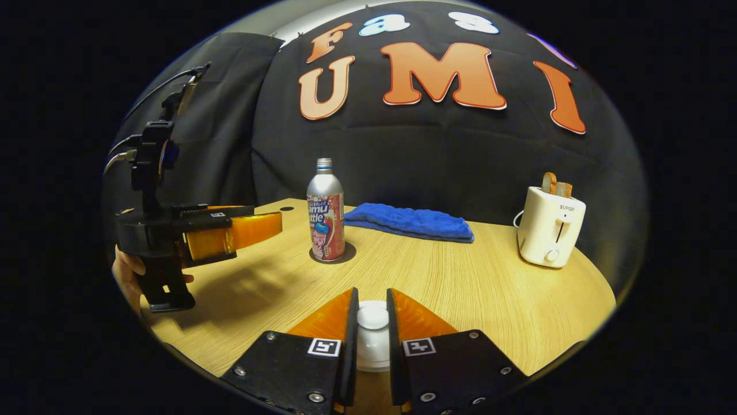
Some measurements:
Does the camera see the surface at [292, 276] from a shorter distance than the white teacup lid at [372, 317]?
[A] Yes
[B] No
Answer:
B
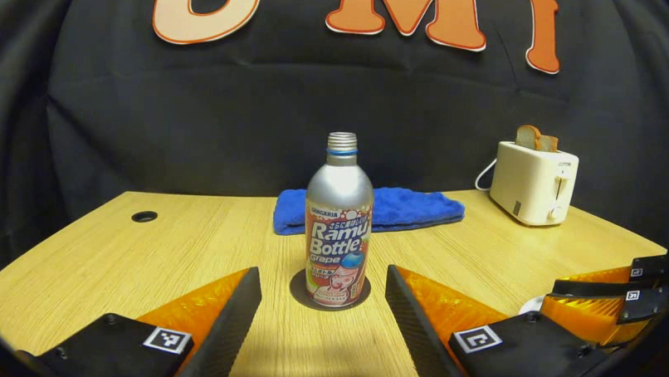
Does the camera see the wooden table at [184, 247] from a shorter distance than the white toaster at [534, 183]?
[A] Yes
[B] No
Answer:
A
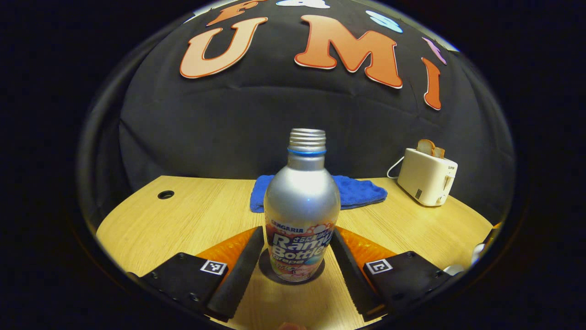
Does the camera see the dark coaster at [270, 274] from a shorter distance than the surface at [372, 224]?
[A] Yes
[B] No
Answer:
A
